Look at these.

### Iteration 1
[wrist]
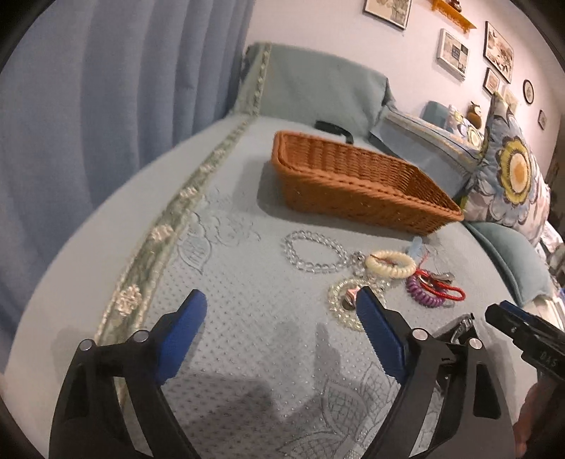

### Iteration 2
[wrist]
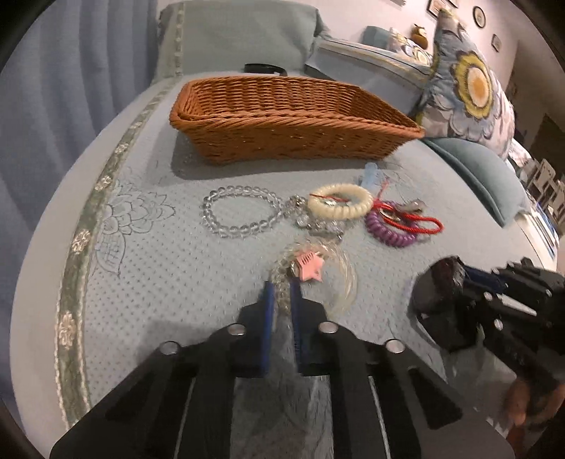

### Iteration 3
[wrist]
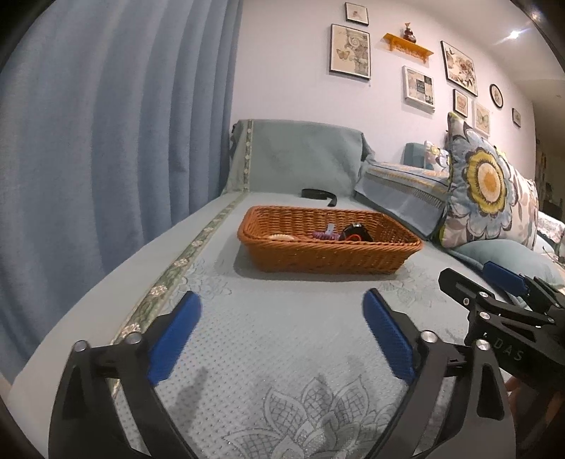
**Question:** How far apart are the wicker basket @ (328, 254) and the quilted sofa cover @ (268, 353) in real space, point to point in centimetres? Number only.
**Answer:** 16.4

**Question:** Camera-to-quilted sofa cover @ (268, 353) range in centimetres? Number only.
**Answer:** 17.9

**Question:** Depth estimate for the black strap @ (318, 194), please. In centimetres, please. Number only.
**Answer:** 110.3

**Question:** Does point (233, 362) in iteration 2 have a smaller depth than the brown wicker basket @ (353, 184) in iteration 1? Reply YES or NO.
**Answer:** YES.

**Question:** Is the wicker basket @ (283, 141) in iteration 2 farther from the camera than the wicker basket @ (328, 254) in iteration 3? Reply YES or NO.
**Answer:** NO.

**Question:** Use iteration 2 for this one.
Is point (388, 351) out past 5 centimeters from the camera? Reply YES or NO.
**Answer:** YES.

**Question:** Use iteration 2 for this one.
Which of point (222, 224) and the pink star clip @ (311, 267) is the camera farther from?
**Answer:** point (222, 224)

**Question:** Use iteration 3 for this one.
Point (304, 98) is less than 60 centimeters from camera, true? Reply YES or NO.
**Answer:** NO.

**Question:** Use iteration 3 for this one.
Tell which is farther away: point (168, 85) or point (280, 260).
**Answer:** point (168, 85)

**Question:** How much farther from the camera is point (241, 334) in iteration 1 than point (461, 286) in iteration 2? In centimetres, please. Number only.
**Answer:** 3.8

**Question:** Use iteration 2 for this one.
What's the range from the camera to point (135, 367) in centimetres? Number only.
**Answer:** 8.8

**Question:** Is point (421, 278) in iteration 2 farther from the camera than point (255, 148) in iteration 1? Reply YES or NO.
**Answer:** NO.

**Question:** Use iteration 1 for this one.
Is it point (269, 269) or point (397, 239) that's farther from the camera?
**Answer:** point (397, 239)

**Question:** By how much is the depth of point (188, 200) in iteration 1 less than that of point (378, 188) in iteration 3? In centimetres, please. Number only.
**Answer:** 72.0

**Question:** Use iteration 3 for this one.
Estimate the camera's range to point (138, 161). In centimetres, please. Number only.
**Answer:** 50.4

